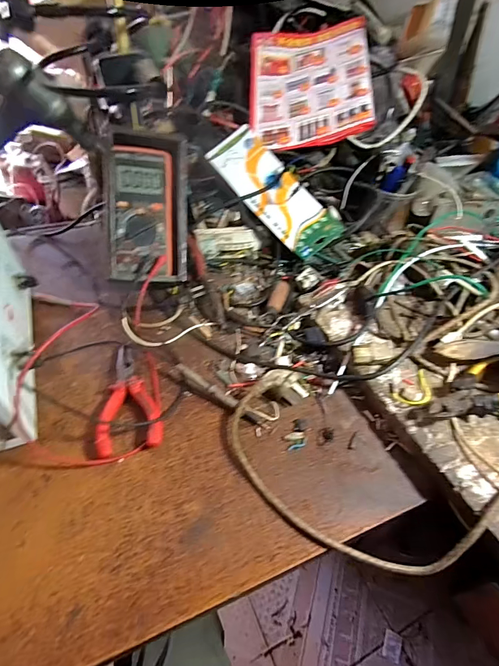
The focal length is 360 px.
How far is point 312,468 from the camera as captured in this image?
372 millimetres

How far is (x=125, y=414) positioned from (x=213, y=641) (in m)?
0.387

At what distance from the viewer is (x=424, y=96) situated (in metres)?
0.653

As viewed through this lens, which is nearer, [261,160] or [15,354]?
[15,354]

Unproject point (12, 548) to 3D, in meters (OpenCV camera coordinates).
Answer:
(-0.204, 0.185, 0.311)

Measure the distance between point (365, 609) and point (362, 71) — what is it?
125.9cm

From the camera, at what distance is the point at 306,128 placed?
635mm

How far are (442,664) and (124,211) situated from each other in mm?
1272

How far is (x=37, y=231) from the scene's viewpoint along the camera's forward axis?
63.1 cm

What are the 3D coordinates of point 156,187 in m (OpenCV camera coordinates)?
(-0.133, -0.207, 0.517)

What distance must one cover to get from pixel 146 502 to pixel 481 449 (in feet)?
1.095

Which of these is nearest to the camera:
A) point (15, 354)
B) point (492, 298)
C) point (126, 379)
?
point (15, 354)

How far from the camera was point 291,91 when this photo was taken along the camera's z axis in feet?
2.205

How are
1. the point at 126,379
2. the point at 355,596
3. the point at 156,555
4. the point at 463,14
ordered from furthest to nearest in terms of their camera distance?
1. the point at 355,596
2. the point at 463,14
3. the point at 126,379
4. the point at 156,555

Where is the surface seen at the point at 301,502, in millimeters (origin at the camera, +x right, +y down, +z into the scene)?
(50, 163, 350)

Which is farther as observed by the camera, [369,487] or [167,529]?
[369,487]

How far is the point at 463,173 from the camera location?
69.7cm

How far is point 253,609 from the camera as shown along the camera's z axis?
0.950 meters

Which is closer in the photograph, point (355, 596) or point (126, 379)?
point (126, 379)

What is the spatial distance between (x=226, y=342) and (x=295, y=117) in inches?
17.63

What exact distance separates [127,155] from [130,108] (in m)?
0.101

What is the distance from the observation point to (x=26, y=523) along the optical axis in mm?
326

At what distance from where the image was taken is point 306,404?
0.422 m
